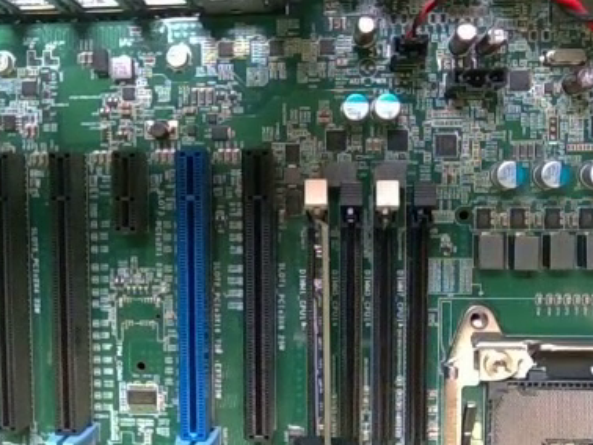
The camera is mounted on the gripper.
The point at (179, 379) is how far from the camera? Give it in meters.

0.191

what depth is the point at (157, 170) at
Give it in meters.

0.196

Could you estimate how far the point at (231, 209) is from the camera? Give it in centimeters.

19.5

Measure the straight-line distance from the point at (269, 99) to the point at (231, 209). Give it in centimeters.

3.6

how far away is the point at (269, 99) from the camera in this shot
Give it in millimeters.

193

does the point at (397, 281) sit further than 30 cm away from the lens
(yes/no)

no

